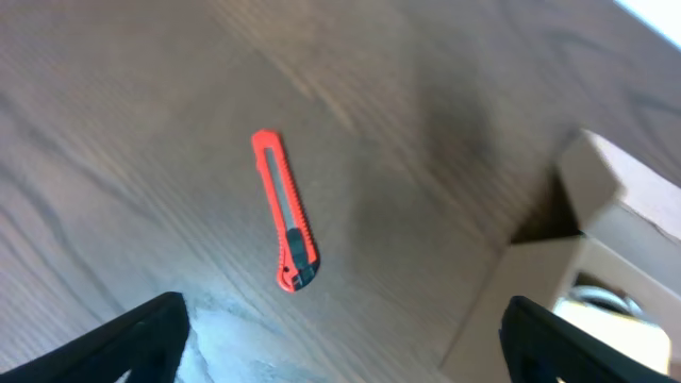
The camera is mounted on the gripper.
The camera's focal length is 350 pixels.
1. Is the point at (443, 346) less than 20 centimeters out from the lens? Yes or no?
No
2. Is the point at (43, 125) less than 75 centimeters out from the lens? Yes or no?
Yes
3. Is the point at (264, 212) less than 49 centimeters out from the lens? Yes or no?
Yes
4. Is the point at (504, 71) less than 90 centimeters out from the lens? Yes or no?
Yes
5. Is the point at (251, 331) less than 21 centimeters out from the lens? Yes or no?
No
6. Is the point at (87, 156) less than 10 centimeters out from the lens? Yes or no?
No
7. Distance of the point at (504, 71) relative to the point at (264, 212) in centimeters? Round it. Digits only.
29
